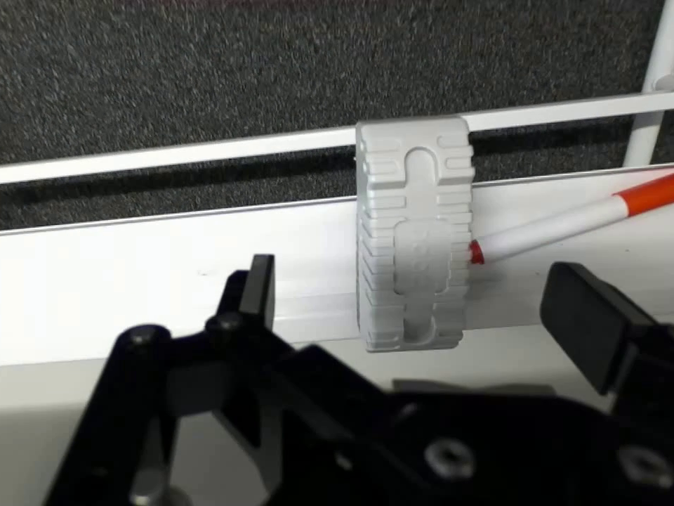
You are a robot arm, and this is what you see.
Pixel (x=441, y=133) has a depth from the camera of 245 mm.
Of pixel (x=227, y=171) and the red-capped marker @ (x=587, y=217), the one with the larger depth is pixel (x=227, y=171).
Pixel (x=15, y=119) is at a depth of 919 mm.
Measured from the camera, pixel (x=259, y=159) is 987 mm away.
From the viewpoint, pixel (x=590, y=175) is farther than pixel (x=420, y=216) by approximately 79 mm.
The range from the camera to pixel (x=433, y=88) is 933 mm.
